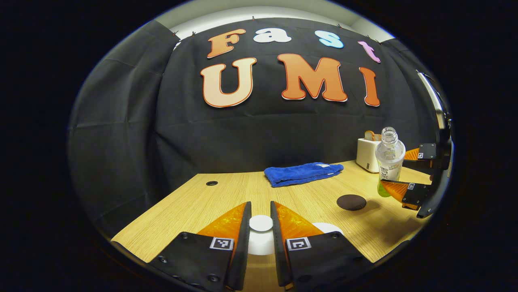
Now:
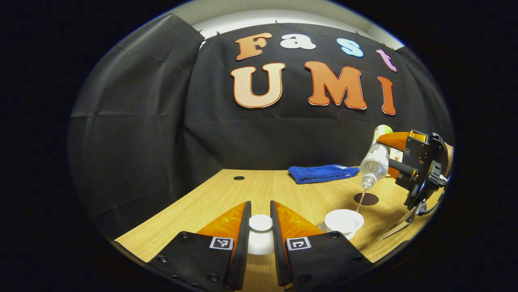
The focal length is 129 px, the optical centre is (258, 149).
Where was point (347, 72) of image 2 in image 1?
[325, 63]
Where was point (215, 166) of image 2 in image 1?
[188, 171]
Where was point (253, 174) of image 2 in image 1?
[227, 178]
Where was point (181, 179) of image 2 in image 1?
[157, 186]
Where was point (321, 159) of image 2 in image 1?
[300, 158]
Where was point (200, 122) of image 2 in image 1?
[171, 126]
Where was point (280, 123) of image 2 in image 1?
[251, 121]
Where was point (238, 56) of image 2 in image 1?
[209, 54]
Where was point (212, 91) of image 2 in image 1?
[182, 92]
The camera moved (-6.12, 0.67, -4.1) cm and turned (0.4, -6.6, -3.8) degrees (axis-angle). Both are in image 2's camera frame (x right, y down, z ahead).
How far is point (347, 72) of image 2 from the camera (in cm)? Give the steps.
In image 1: (325, 63)
Lens distortion: too large to triangulate
Depth ≈ 47.4 cm
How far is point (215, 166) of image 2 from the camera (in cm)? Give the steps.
In image 1: (188, 171)
Lens distortion: too large to triangulate
Depth ≈ 72.0 cm
